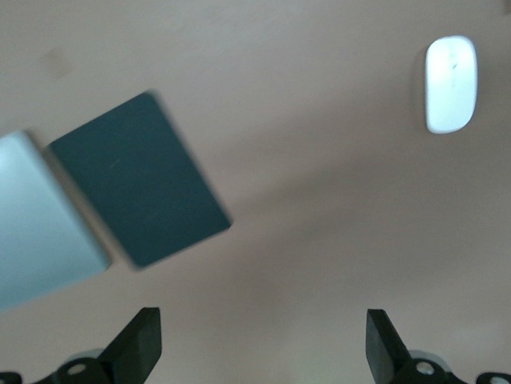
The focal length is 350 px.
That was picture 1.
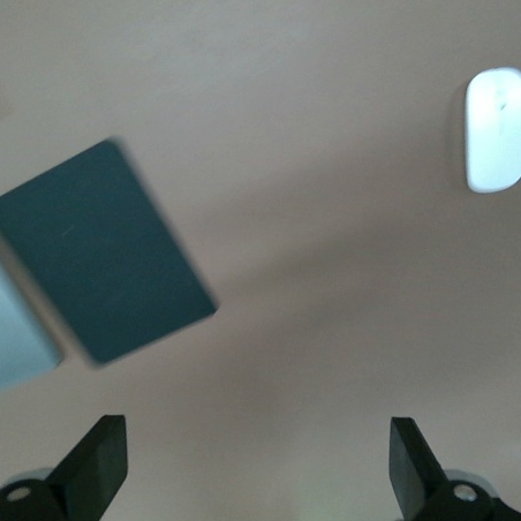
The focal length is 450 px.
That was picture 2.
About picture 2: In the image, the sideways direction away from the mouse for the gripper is left.
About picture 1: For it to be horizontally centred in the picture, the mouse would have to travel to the left.
